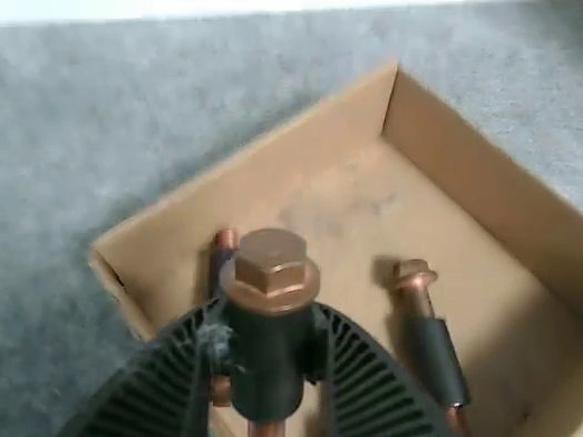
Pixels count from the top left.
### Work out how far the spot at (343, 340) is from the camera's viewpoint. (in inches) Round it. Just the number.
4

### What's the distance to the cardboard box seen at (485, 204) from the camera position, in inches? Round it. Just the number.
9

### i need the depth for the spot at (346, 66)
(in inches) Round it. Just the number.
12

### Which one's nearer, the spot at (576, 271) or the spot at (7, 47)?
spot at (576, 271)

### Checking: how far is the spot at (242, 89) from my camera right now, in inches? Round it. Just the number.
11

